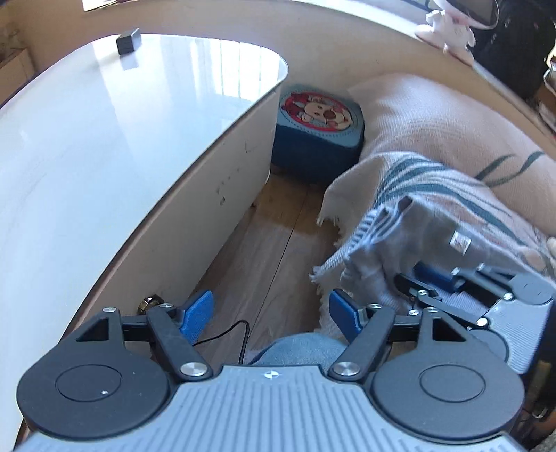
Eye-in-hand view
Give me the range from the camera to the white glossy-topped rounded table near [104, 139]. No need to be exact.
approximately 253 mm
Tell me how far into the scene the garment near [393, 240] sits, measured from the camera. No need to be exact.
approximately 235 mm
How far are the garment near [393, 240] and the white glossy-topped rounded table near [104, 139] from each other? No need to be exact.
approximately 340 mm
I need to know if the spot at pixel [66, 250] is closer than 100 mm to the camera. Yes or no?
no
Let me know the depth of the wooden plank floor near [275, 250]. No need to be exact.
approximately 681 mm
